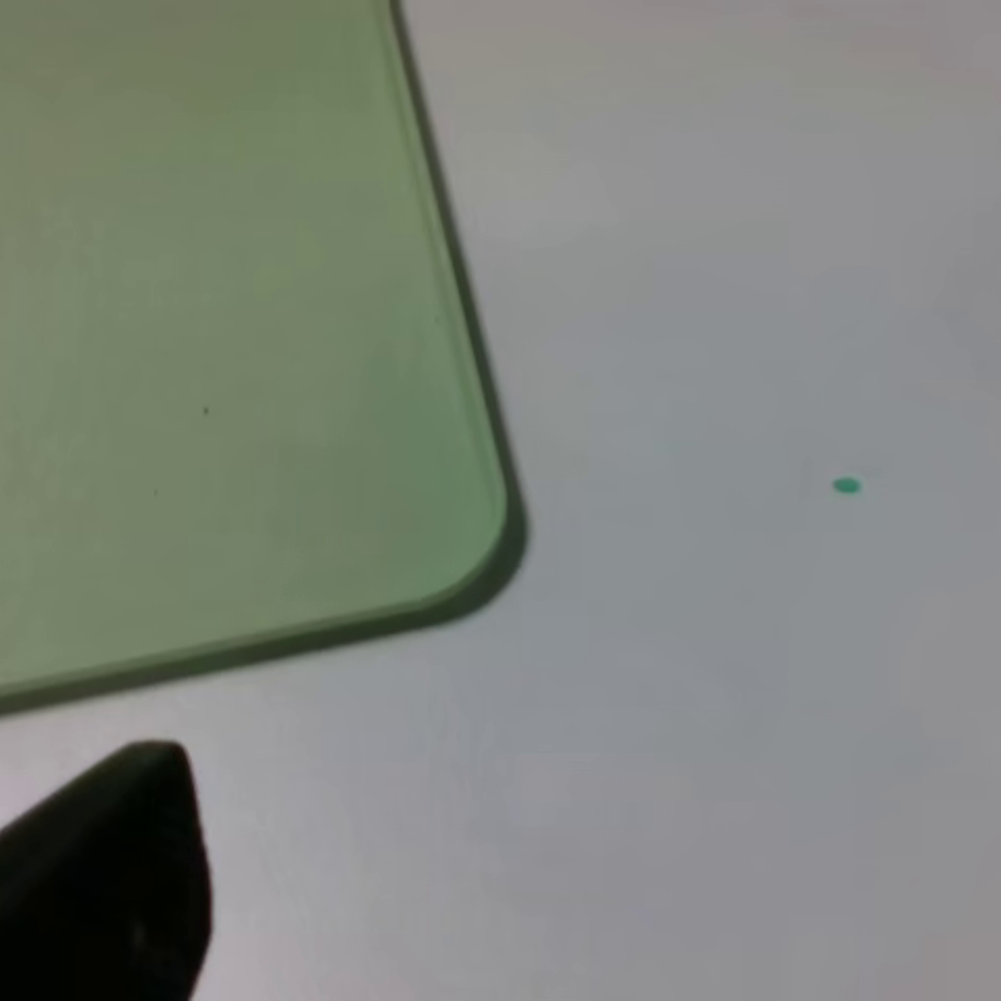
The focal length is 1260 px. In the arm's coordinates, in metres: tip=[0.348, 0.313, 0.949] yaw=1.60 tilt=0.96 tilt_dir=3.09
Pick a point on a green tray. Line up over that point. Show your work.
Green tray: at (245, 457)
Where the gripper would land: below the image
Error right in the image ≈ -0.108 m
Error up in the image ≈ 0.179 m
Image right, in the arm's axes = (cos(yaw), sin(yaw)) = (cos(1.60), sin(1.60)) = (-0.029, 1.000)
Image up, in the arm's axes = (-sin(yaw), cos(yaw)) = (-1.000, -0.029)
Move = error right × image right + error up × image up = -0.108 × (-0.029, 1.000) + 0.179 × (-1.000, -0.029) = (-0.176, -0.113) m
Goal = tip + move = (0.348, 0.313) + (-0.176, -0.113) = (0.172, 0.200) m
Distance to move = √((-0.176)² + (-0.113)²) = 0.209 m
Lined up before the move (within 0.02 m)? 0.209 ≥ 0.02, so no
